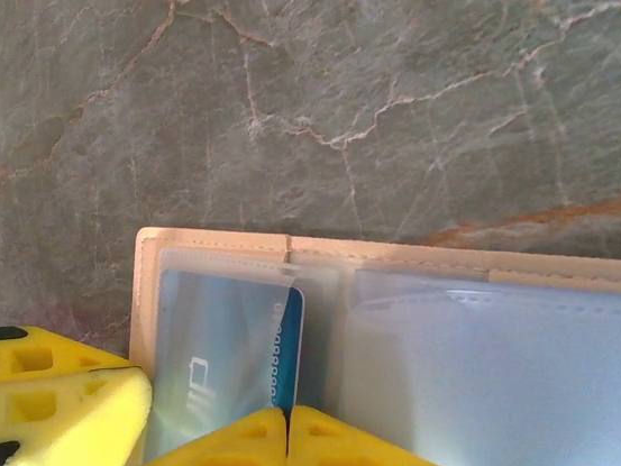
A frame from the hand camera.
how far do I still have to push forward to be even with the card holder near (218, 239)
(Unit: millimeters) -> 41mm
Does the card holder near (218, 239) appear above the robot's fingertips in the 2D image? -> yes
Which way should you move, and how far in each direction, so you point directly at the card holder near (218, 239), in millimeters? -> left 20mm, up 27mm
